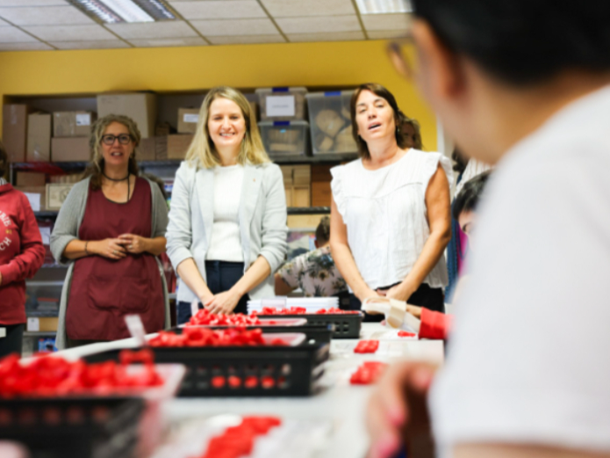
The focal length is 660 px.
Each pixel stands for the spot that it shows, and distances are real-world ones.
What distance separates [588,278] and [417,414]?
30 centimetres

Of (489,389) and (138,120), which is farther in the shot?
(138,120)

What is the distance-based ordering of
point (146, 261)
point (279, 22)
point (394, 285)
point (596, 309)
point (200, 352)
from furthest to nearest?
1. point (279, 22)
2. point (146, 261)
3. point (394, 285)
4. point (200, 352)
5. point (596, 309)

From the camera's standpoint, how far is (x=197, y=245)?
2.53 metres

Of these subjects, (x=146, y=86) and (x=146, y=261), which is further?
(x=146, y=86)

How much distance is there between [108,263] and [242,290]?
870 mm

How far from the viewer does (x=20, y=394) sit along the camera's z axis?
72 centimetres

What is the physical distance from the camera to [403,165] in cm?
259

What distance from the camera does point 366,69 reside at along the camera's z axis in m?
5.65

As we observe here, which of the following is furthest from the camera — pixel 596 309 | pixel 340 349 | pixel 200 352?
pixel 340 349

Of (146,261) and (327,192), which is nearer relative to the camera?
(146,261)

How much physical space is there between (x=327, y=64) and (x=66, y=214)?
326 centimetres

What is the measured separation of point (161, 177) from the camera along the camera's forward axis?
18.8 ft

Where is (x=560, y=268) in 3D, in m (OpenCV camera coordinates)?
(0.14, 0.02, 0.37)

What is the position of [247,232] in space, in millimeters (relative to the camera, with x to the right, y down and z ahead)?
(-217, 13, 2513)

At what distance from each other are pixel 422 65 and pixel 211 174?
215 centimetres

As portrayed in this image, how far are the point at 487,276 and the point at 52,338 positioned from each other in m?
5.55

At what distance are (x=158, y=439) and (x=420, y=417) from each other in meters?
0.32

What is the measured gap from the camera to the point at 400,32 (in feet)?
17.6

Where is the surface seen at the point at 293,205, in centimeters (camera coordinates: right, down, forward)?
(-9, -19, 538)

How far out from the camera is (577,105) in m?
0.45

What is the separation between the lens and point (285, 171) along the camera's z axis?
17.6 ft

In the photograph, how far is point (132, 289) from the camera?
2.94m
